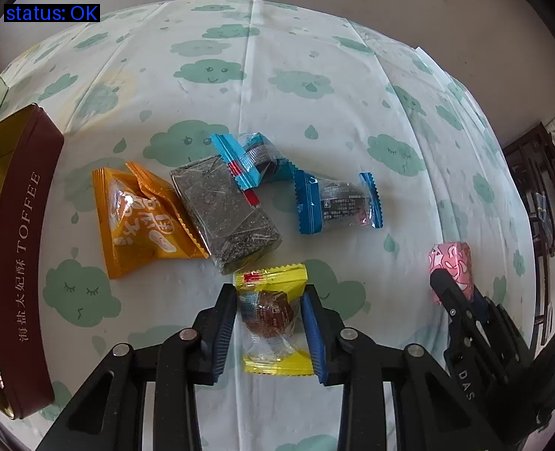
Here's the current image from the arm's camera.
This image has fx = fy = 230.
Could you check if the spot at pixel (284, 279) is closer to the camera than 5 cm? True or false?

false

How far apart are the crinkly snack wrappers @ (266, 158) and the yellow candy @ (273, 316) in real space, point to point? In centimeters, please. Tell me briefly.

It comes to 8.4 cm.

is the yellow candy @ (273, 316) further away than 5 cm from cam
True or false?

true

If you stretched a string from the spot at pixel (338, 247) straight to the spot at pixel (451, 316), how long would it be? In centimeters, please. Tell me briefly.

approx 10.1 cm

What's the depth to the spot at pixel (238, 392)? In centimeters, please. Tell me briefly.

10.9 cm or so.

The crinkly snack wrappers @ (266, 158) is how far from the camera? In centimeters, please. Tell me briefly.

Roughly 12.4 cm.

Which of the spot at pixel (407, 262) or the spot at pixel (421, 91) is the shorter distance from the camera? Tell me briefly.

The spot at pixel (407, 262) is closer to the camera.

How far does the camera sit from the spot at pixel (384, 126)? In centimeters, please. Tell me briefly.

Somewhere near 19.8 cm.

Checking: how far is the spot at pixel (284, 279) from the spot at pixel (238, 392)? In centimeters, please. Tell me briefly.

That's roughly 7.6 cm.

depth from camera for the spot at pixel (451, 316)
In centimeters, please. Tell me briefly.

I'd say 11.8 cm.

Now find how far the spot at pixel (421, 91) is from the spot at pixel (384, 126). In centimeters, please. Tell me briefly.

approx 16.3 cm

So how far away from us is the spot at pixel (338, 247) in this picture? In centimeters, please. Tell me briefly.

Close to 14.9 cm.

